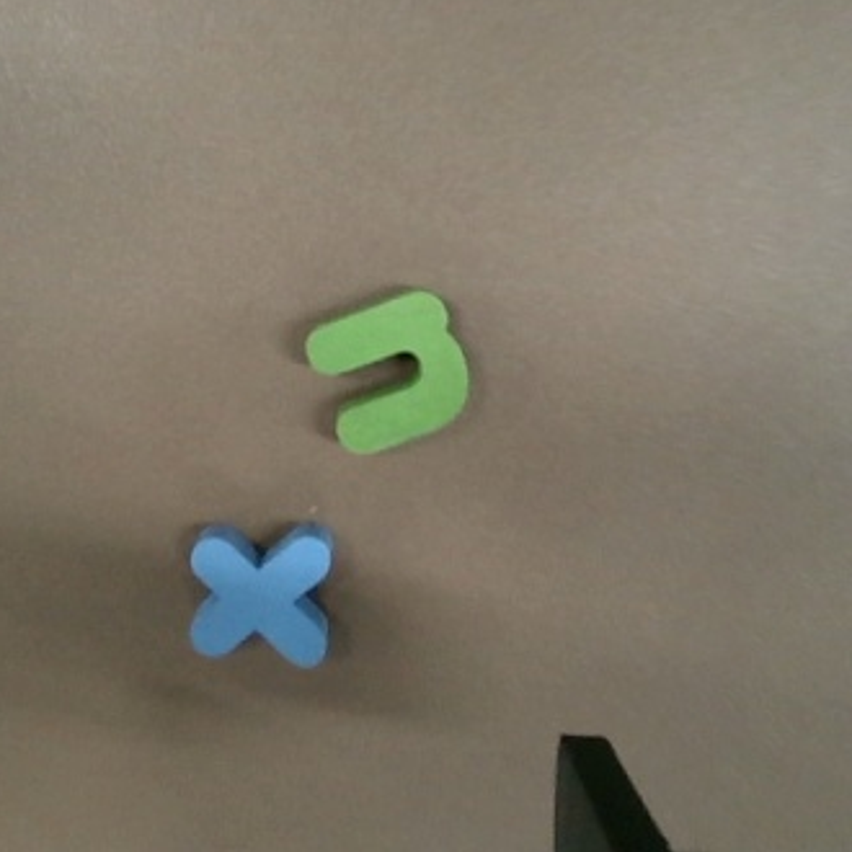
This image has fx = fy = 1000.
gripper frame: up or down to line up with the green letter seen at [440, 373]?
up
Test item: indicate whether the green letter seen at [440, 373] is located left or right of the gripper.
right
